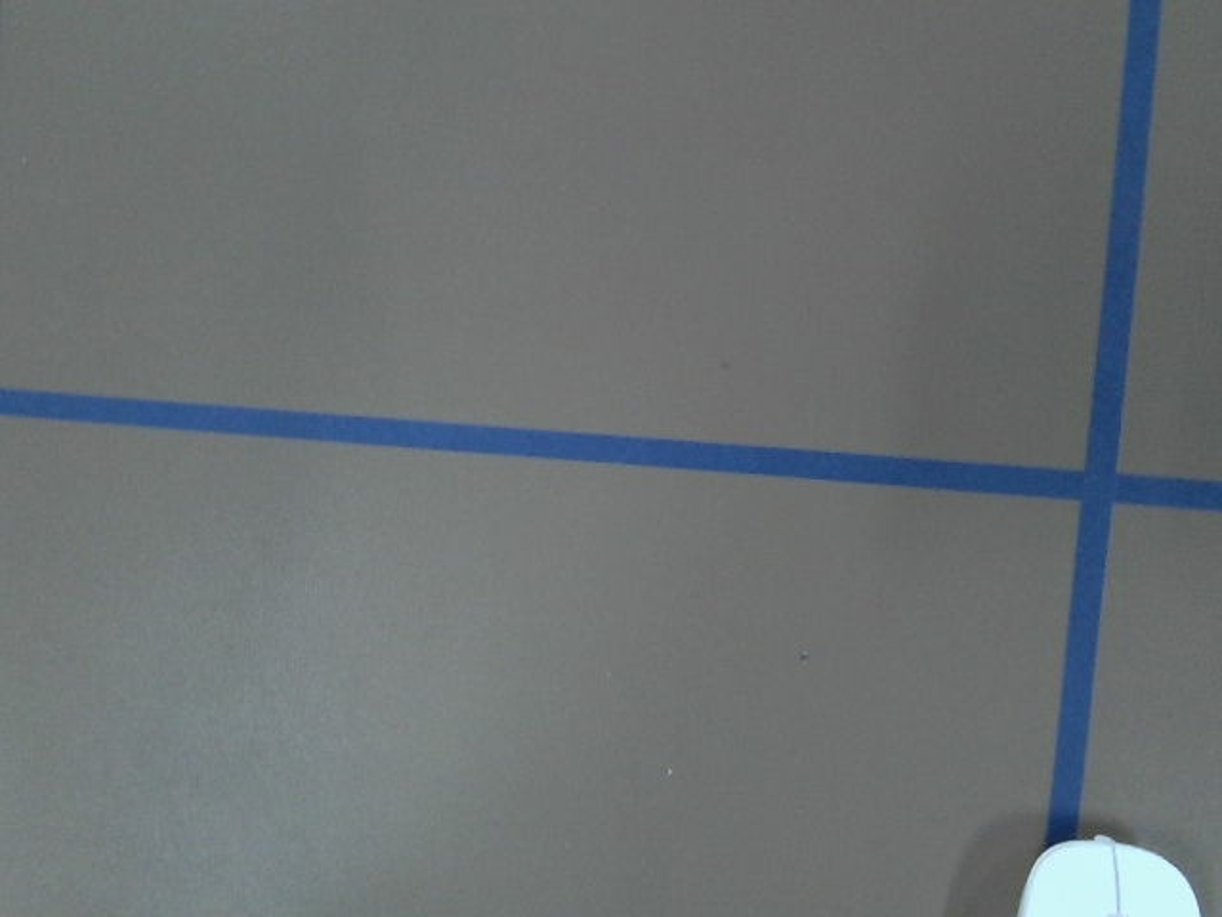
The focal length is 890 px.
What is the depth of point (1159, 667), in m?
0.296
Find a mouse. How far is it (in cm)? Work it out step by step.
Pixel: (1100, 877)
Endpoints: (1030, 875), (1182, 875)
Size in pixels = 1182 - 1030 = 152 px
Real size ≈ 4.9 cm
Distance = focal length * real size / size in pixels = 890 * 4.9 / 152 = 28.7 cm
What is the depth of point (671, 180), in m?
0.302
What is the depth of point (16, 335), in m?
0.327
